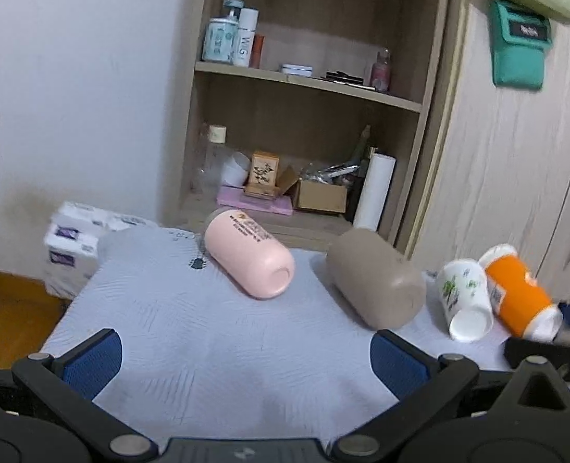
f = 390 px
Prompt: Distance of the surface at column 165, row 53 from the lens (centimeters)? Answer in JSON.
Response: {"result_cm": 97.3}

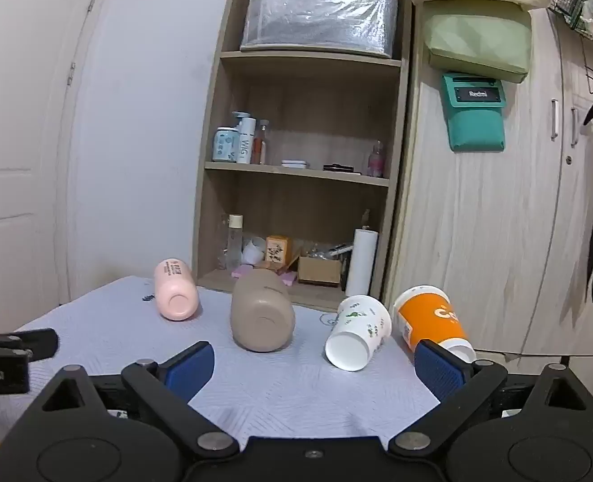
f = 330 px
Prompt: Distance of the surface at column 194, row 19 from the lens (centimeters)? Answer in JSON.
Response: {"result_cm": 110.1}

